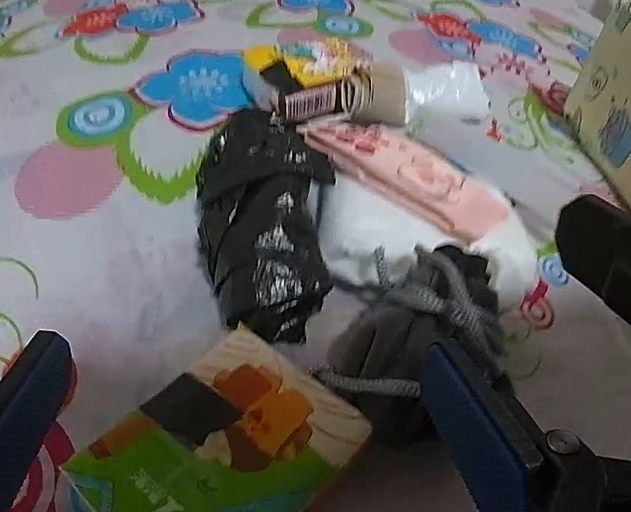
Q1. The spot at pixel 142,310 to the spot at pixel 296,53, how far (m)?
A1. Roughly 0.171 m.

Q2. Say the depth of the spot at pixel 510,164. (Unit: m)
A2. Roughly 0.251 m.

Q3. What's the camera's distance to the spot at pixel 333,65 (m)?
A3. Depth: 0.257 m.

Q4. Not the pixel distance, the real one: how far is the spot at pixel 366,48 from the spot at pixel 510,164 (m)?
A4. They're about 0.142 m apart.

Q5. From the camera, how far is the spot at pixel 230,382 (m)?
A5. Looks like 0.131 m.

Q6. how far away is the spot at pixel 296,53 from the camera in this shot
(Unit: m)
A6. 0.257 m.

